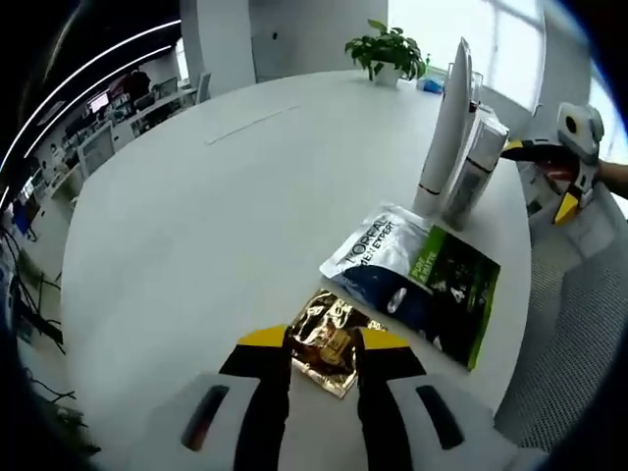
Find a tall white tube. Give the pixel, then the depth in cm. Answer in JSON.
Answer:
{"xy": [444, 137], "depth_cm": 14.6}

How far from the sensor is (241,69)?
80.04 inches

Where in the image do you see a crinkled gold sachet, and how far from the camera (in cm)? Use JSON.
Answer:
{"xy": [330, 338], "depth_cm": 14.1}

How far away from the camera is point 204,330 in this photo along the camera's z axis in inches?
5.59

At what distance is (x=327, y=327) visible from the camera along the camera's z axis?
14.6 cm

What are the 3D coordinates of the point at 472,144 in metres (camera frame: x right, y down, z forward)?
(0.141, -0.084, 0.139)

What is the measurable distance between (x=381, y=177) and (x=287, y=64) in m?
3.33

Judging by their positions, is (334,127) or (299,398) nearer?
(299,398)

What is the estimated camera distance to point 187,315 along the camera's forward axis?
149 mm

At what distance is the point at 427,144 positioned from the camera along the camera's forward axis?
1.110 ft

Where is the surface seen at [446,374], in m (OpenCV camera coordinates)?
(0.101, 0.109, 0.113)

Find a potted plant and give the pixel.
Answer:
(392,51)

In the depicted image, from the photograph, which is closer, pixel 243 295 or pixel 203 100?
pixel 243 295

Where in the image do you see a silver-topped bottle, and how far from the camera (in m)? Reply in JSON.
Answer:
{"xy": [474, 167], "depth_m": 0.145}

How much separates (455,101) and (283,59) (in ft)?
11.33

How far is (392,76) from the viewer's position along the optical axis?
28.08 inches

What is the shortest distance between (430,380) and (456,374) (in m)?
0.11

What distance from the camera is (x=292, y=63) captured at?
7.519ft

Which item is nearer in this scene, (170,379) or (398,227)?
(170,379)

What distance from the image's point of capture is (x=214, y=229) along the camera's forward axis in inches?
8.30

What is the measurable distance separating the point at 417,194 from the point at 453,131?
0.287ft

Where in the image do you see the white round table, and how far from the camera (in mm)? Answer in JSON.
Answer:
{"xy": [215, 206], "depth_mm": 234}
